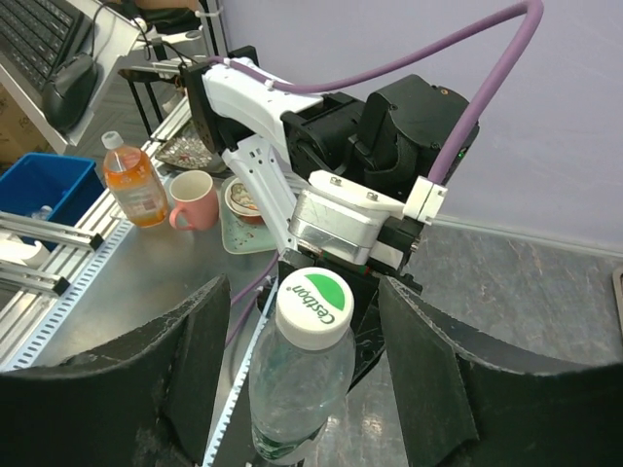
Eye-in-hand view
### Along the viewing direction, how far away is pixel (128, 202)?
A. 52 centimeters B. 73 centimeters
B.

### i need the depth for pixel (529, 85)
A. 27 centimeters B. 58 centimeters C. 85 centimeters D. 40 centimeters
B.

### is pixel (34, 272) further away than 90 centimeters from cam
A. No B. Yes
A.

